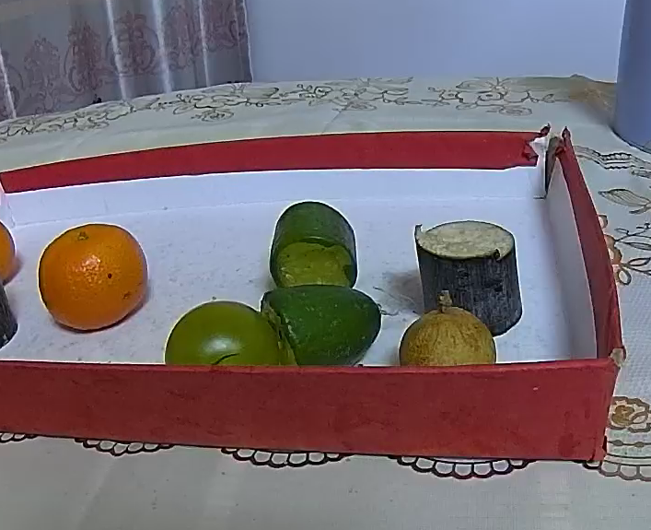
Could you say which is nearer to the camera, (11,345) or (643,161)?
(11,345)

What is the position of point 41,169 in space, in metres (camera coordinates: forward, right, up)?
(0.375, -0.164, 0.060)

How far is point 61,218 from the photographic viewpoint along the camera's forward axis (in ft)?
1.239

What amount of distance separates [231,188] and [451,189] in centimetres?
11.2

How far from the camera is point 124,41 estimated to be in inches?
47.90

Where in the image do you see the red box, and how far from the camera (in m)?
(188, 406), 0.185 m

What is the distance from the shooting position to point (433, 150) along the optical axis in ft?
1.093

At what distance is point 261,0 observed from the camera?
1309mm

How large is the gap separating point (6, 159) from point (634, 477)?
1.781 feet

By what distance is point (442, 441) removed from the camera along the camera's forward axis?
0.177 meters

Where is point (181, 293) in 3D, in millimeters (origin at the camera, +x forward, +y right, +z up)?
(281, -59, -11)

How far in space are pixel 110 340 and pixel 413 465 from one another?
0.436 feet

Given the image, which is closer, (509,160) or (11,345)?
(11,345)

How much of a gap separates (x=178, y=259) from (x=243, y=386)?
0.479ft

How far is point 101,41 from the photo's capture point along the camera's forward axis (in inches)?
46.19

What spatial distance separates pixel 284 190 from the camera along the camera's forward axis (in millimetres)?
350

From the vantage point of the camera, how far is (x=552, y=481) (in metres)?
0.170

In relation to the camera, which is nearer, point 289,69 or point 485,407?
point 485,407
